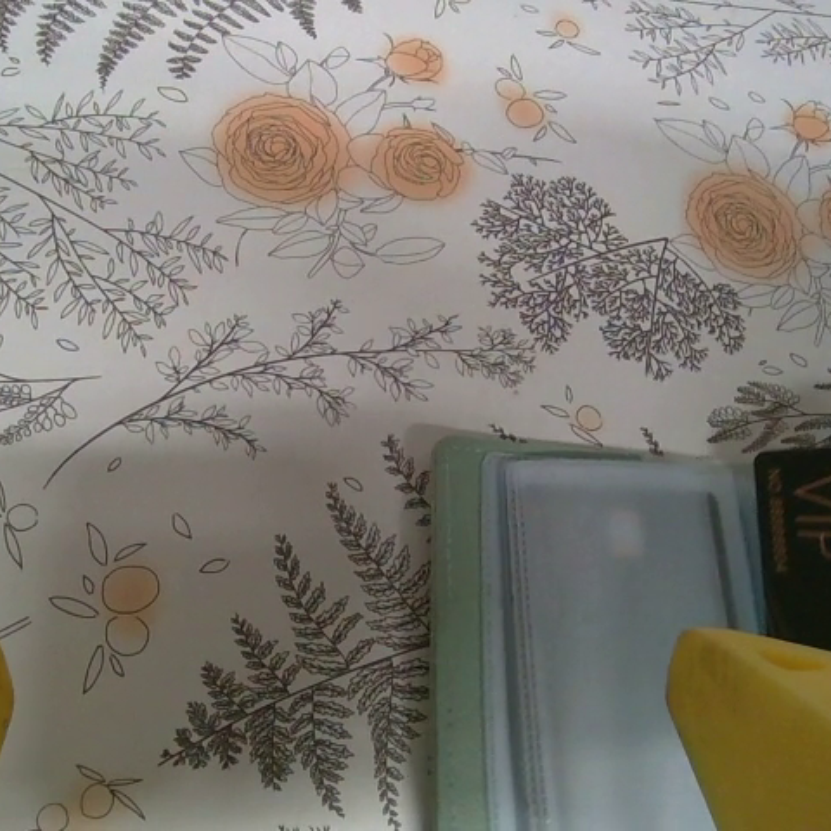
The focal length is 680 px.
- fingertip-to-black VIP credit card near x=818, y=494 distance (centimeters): 12.8
